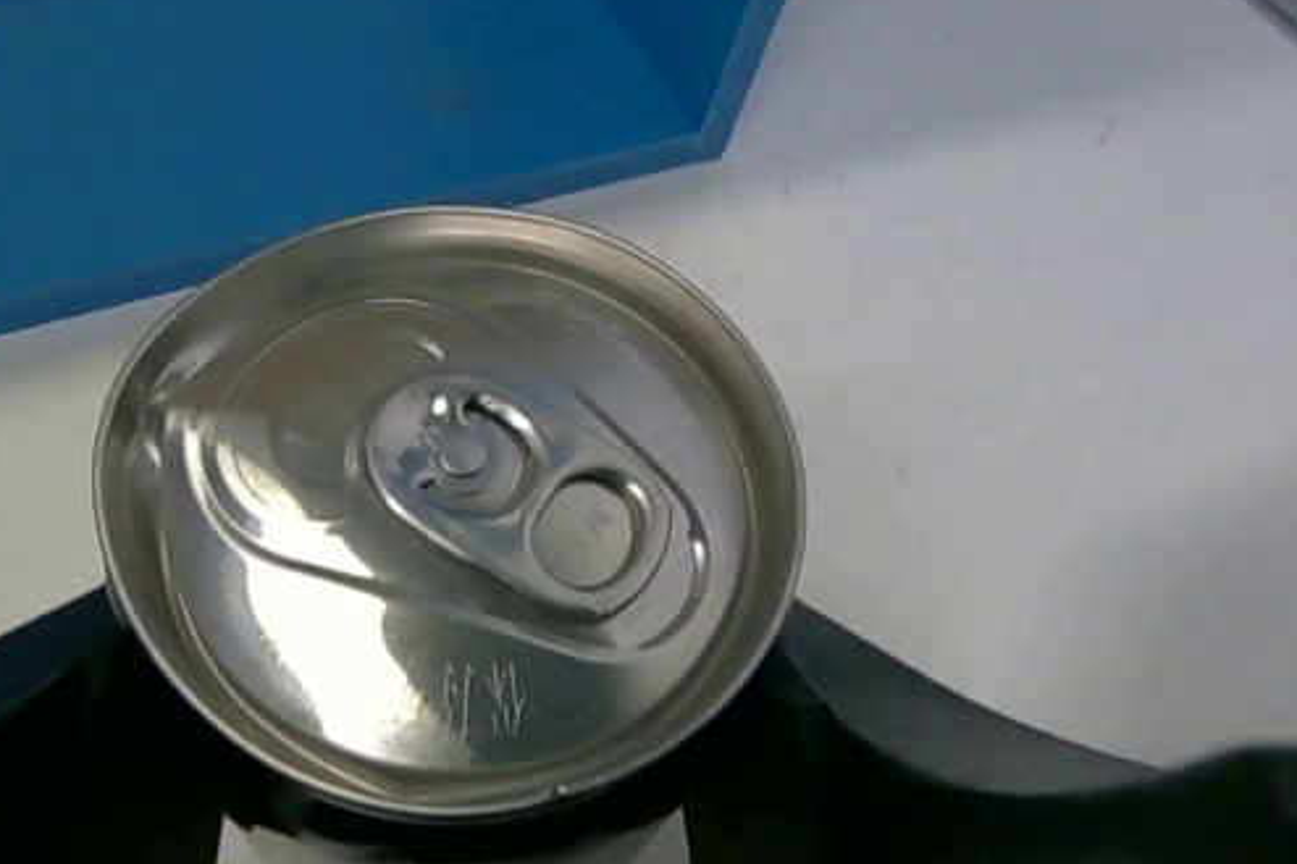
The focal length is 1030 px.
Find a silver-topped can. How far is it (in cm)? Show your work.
Pixel: (450, 481)
Edges: (208, 721), (773, 392)
Size in the image = sqrt((773 - 208)**2 + (721 - 392)**2) = 654 px
True size ~ 6.0 cm
Distance = focal length * true size / size in the image = 1030 * 6.0 / 654 = 9.4 cm
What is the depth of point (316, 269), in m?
0.10
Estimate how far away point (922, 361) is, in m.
0.29
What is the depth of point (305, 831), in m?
0.09
